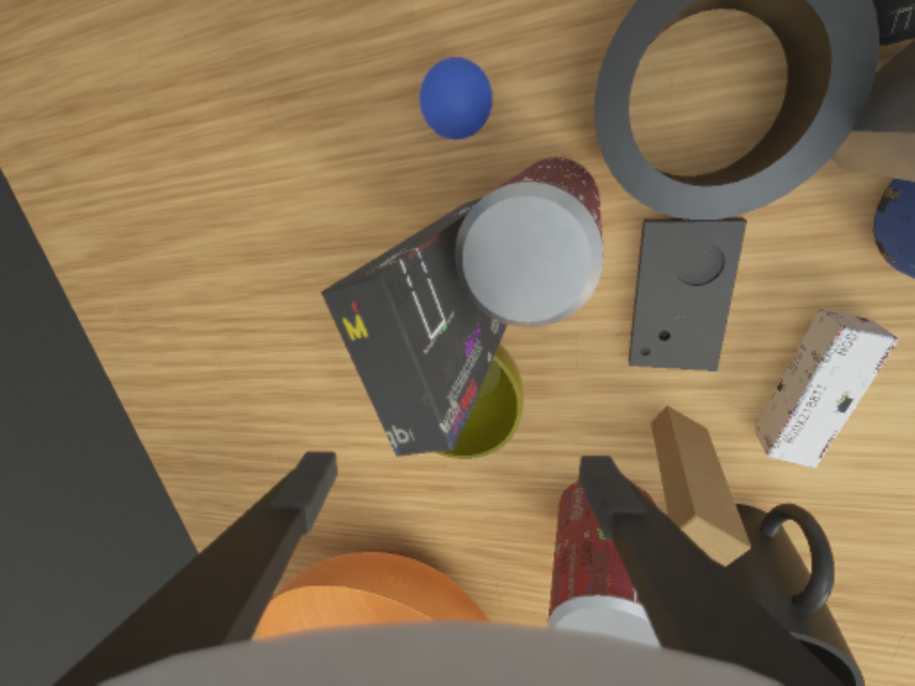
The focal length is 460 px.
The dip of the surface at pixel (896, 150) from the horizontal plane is 90 deg.
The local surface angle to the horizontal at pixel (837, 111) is 0 deg.
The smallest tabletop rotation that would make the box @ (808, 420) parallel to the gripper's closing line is 83 deg.
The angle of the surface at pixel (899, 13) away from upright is 0 deg.
